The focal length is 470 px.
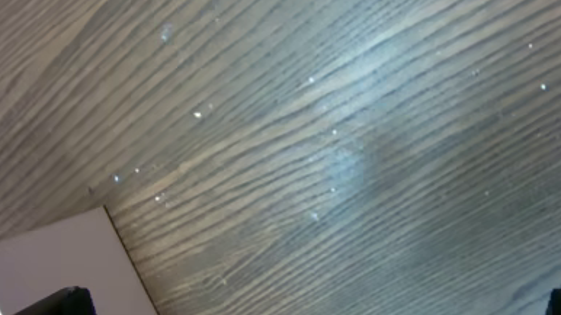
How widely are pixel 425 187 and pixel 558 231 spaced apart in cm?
7.7

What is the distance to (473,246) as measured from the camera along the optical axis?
0.880ft

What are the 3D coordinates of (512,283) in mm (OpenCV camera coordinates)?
(134, 73, 264)

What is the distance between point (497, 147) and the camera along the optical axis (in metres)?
0.26

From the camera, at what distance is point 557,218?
0.25 meters

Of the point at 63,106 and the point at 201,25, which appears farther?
the point at 63,106

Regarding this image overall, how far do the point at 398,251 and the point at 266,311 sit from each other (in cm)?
9.6

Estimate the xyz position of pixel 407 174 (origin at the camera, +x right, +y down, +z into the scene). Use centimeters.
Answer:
(7.5, 1.0, 27.4)

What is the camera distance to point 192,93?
1.011ft

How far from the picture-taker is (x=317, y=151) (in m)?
0.29

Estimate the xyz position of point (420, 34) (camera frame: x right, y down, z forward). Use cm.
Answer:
(8.0, -7.1, 26.2)

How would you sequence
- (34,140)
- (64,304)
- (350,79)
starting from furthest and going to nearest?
(34,140)
(350,79)
(64,304)

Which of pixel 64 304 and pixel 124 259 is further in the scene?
pixel 124 259

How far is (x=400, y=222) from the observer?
0.28 m

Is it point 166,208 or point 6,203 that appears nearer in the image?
point 166,208

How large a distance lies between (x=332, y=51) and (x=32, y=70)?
8.46 inches

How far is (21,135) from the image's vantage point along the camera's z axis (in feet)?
1.15

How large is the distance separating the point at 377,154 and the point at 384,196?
0.03 meters

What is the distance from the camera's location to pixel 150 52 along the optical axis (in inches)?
12.33

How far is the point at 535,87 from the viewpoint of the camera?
248 mm

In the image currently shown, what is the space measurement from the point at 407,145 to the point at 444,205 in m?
0.04

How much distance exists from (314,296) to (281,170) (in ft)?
0.27

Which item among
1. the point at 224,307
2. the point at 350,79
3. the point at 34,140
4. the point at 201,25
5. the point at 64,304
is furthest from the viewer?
the point at 34,140
